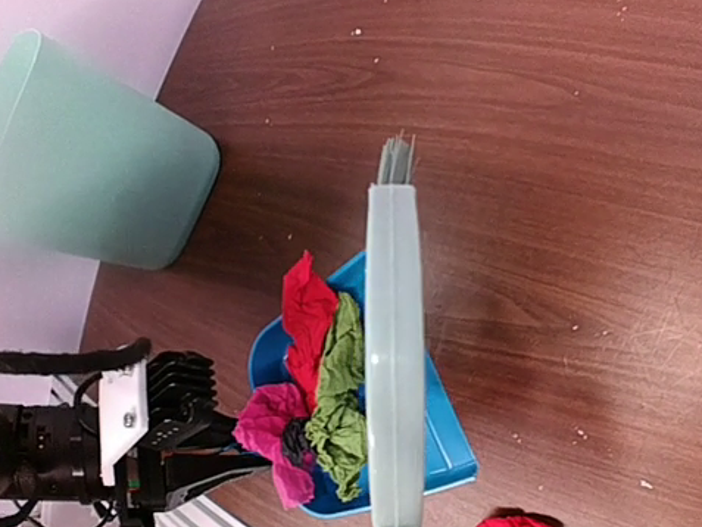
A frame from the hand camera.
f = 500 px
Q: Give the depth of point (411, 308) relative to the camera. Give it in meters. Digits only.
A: 0.084
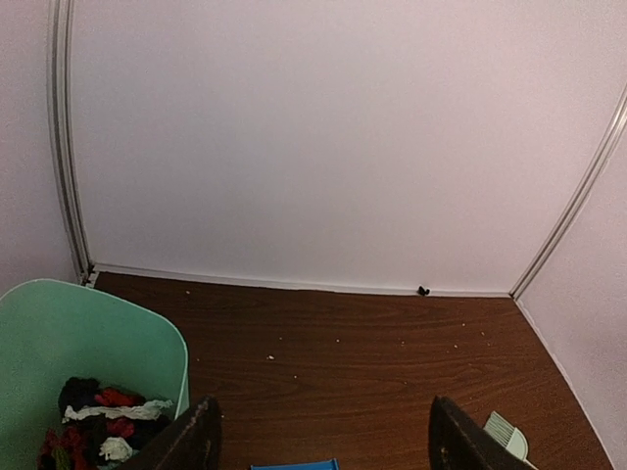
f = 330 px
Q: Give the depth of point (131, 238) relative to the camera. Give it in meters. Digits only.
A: 0.591
